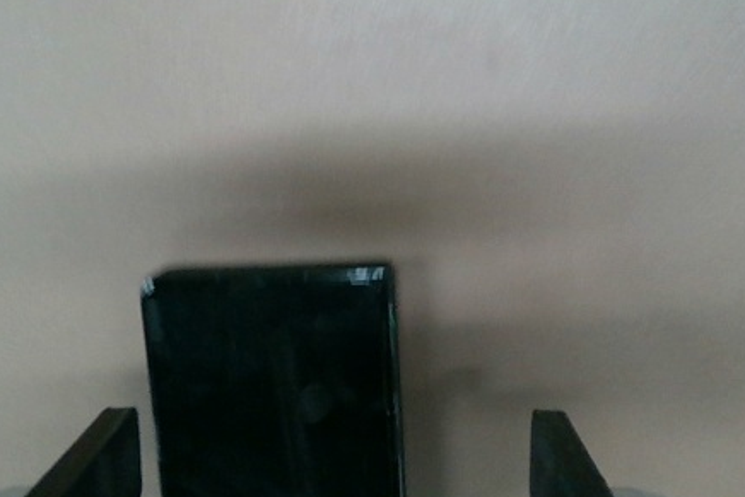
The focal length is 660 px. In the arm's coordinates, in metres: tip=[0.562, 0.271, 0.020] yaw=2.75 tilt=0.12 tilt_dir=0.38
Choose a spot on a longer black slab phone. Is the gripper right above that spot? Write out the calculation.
Longer black slab phone: at (274, 414)
Where the gripper would land: (343, 399)
Error right in the picture ≈ -0.018 m
Error up in the picture ≈ -0.003 m
Picture right, in the arm's axes = (cos(yaw), sin(yaw)) = (cos(2.75), sin(2.75)) = (-0.924, 0.382)
Picture up, in the arm's axes = (-sin(yaw), cos(yaw)) = (-0.382, -0.924)
Move = error right × picture right + error up × picture up = -0.018 × (-0.924, 0.382) + (-0.003) × (-0.382, -0.924) = (0.018, -0.004) m
Goal = tip + move = (0.562, 0.271) + (0.018, -0.004) = (0.580, 0.267) m
Distance to move = √(0.018² + (-0.004)²) = 0.018 m
Lined up (within 0.02 m)? 0.018 < 0.02, so yes
